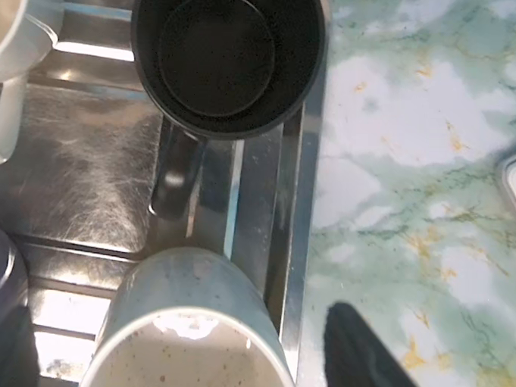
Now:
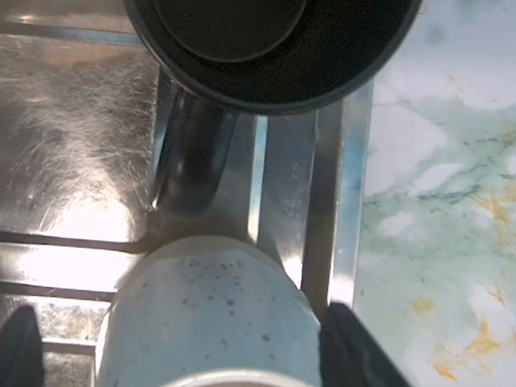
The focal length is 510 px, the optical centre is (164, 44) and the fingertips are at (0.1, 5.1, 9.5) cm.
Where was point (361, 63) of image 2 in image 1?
[279, 113]
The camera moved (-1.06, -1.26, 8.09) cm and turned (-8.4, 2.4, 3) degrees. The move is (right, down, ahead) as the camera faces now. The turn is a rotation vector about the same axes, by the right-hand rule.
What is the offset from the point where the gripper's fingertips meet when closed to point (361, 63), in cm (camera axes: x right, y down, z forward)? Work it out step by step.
In image 1: (279, 113)
Lens distortion: small
With the camera's turn undone = (279, 113) rotated by (8.4, -2.4, -3) degrees = (257, 32)
Shift in x = 257 - 361 = -104 px
Pixels from centre = 257 - 164 = 93 px
Depth = (focal length × move right - pixels from centre × move ahead) / shift = (510 × (-1.06) - 93 × 8.09) / (-104) = (-540.6 - 752.37) / (-104) = -1292.97 / (-104) = 12.4 cm
Right of the camera = (x - centre x) × depth / focal length = (361 - 164) × 12.4 / 510 = 4.8 cm
Down from the camera = (y - centre y) × depth / focal length = (63 - 44) × 12.4 / 510 = 0.5 cm
Offset = (right, down, depth) - fingertips = (4.8, 0.5, 12.4) - (0.1, 5.1, 9.5) = (4.7, -4.6, 2.9) cm
If I closed now, would that point be between the fingertips? no
